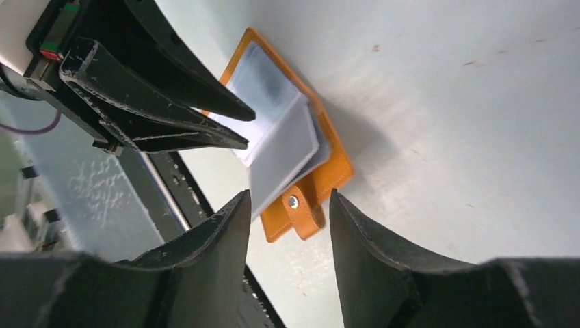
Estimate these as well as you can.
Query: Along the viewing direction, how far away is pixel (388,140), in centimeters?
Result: 20.8 centimeters
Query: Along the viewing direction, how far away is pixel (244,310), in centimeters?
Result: 35.7 centimeters
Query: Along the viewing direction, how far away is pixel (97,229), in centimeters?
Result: 56.5 centimeters
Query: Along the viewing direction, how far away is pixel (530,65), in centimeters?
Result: 15.4 centimeters
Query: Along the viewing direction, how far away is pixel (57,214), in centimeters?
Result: 68.1 centimeters
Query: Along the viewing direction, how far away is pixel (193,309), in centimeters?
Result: 6.3 centimeters
